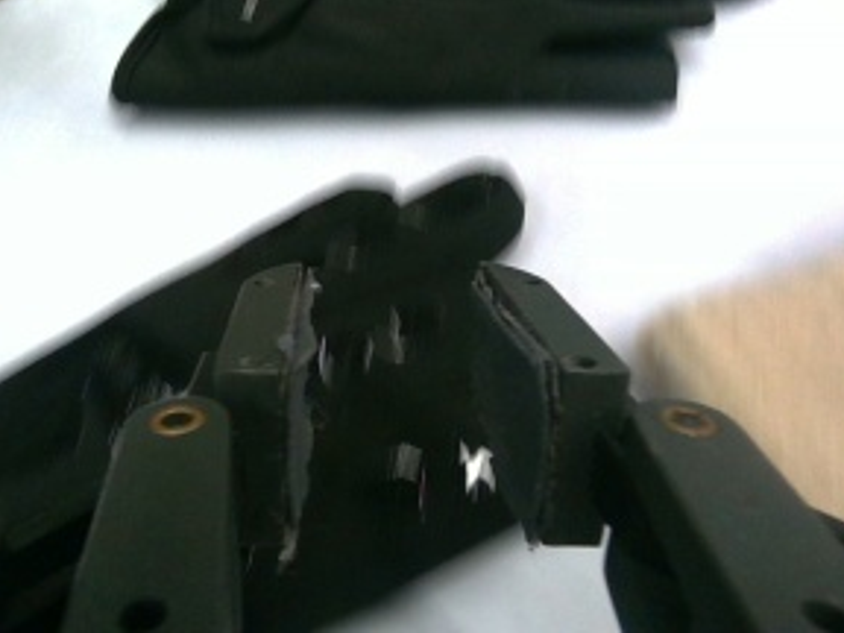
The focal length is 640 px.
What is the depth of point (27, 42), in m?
0.252
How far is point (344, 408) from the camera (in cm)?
14.9
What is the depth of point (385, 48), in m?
0.219
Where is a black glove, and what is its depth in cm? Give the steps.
Pixel: (429, 16)
Endpoints: (147, 21), (712, 13)
Apparent size = sqrt((712 - 147)^2 + (21 - 13)^2) = 565 px
Physical size ≈ 20.1 cm
Depth = focal length * physical size / apparent size = 640 * 20.1 / 565 = 22.8 cm
